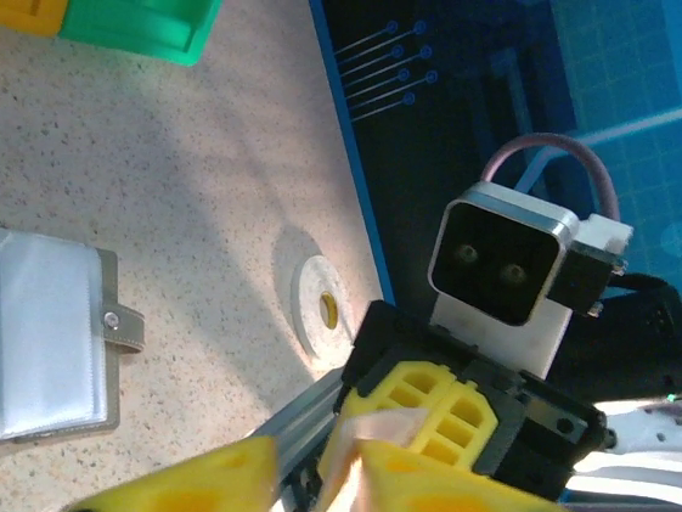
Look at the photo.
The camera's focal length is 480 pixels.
For alignment with the card holder at x=10, y=328, the direction of travel is left.
The approach-axis offset between the TCP and the white tape roll at x=320, y=310 is 38.1 centimeters.
Along where the gripper points, the separation between its tips and the card holder at x=10, y=328 is 11.6 centimeters.
Measured left/right from the fingertips, the white tape roll at x=320, y=310 sits 0.5 centimeters right.
